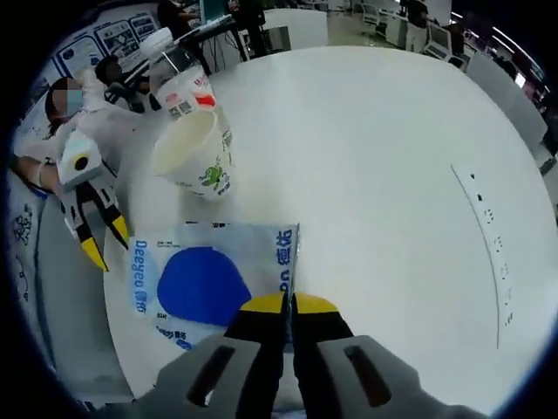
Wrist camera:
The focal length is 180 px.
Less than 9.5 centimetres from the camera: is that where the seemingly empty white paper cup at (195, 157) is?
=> no
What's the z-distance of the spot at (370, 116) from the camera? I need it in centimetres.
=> 21.1 centimetres
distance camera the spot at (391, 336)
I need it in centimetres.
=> 11.6 centimetres
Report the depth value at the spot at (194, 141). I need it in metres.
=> 0.158 metres
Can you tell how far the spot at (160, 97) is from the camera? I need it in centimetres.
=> 12.2 centimetres
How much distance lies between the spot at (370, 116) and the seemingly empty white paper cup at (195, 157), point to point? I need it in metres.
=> 0.222 metres
